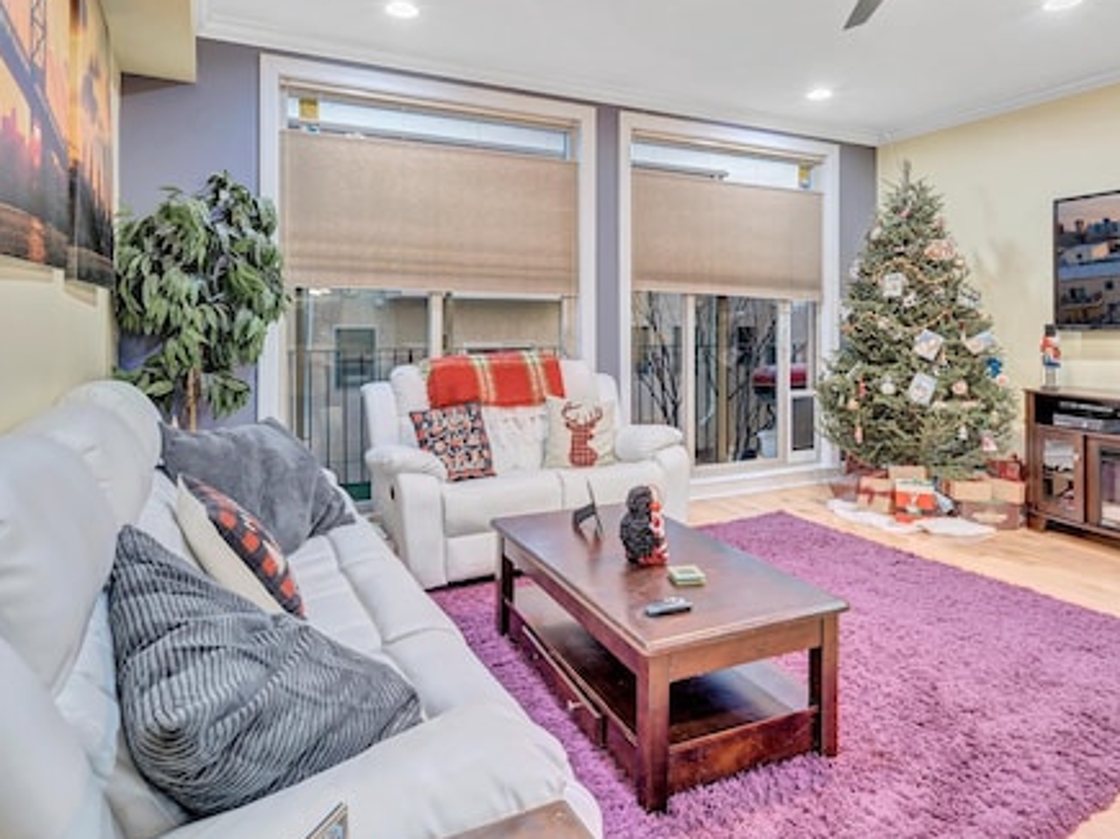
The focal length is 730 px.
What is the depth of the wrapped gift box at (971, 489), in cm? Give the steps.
Opposite edges: (947, 492), (993, 487)
True size ≈ 27.4 cm
Apparent size = sqrt((993 - 947)^2 + (492 - 487)^2) = 46 px
Distance from the camera = focal length * true size / apparent size = 730 * 27.4 / 46 = 434.8 cm
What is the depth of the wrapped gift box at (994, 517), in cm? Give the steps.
Opposite edges: (959, 515), (1023, 515)
True size ≈ 37.2 cm
Apparent size = 1023 - 959 = 64 px
Distance from the camera = focal length * true size / apparent size = 730 * 37.2 / 64 = 424.3 cm
